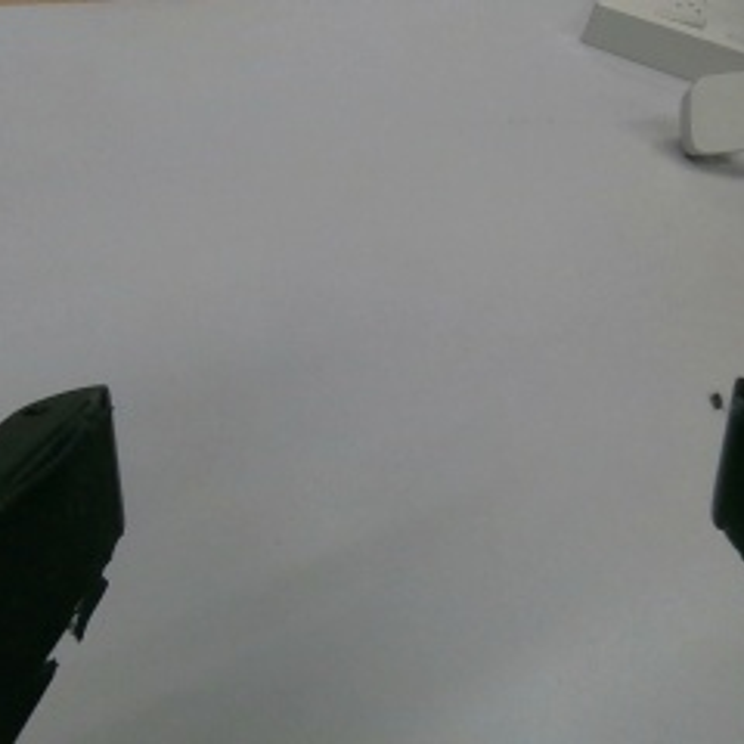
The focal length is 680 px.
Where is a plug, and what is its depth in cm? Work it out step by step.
Location: (726, 100)
Opposite edges: (726, 75), (726, 153)
Apparent span = 153 - 75 = 78 px
Physical span: about 3.6 cm
Depth = focal length * physical span / apparent span = 680 * 3.6 / 78 = 31.4 cm
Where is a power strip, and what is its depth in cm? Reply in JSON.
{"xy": [692, 38], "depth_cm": 38.6}
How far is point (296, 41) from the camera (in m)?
0.361
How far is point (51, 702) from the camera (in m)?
0.137
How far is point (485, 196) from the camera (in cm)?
28.4
